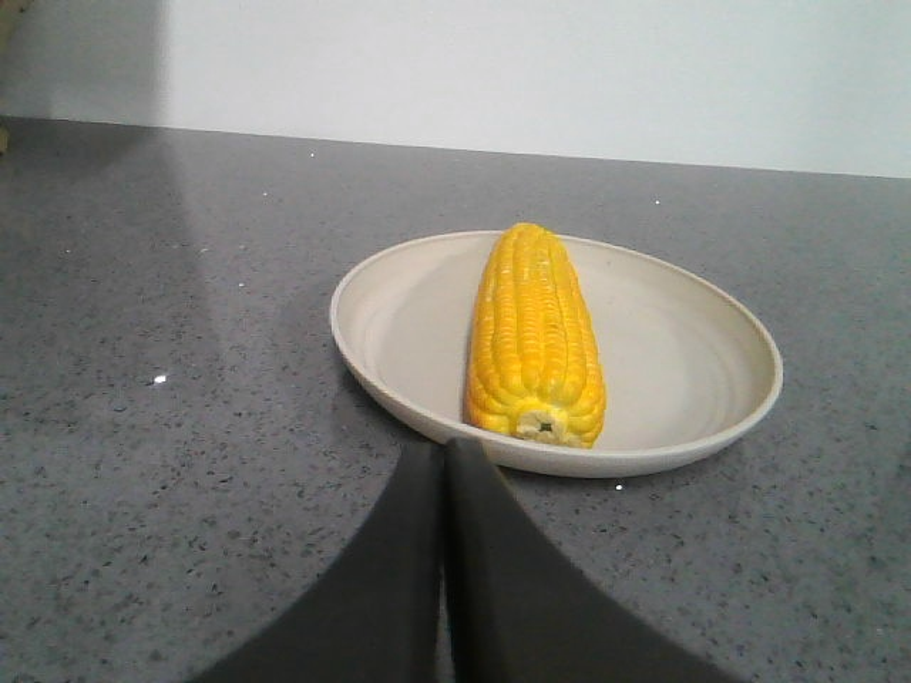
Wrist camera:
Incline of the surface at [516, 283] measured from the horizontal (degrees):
20
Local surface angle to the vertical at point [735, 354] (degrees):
48
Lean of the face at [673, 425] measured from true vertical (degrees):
75
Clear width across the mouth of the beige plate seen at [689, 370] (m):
0.187
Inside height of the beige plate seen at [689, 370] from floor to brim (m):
0.024
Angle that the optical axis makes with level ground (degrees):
31
